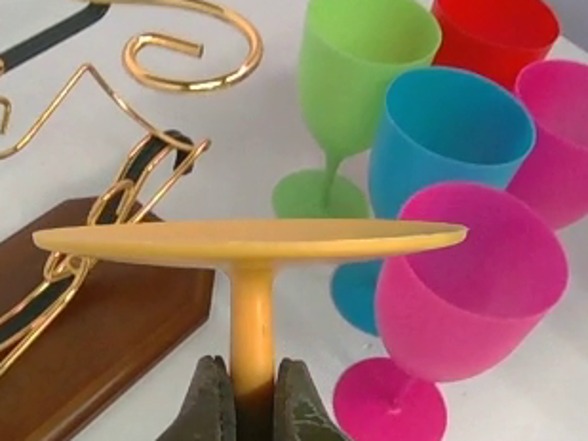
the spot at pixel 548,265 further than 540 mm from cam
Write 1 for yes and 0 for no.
0

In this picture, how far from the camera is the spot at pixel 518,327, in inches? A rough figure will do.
The spot at pixel 518,327 sits about 13 in away.

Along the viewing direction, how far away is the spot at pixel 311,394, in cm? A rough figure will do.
12 cm, roughly.

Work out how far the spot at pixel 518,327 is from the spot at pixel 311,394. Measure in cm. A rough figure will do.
roughly 23 cm

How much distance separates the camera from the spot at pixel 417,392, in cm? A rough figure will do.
That's 48 cm.

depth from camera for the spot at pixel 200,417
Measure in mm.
Estimated at 108 mm.

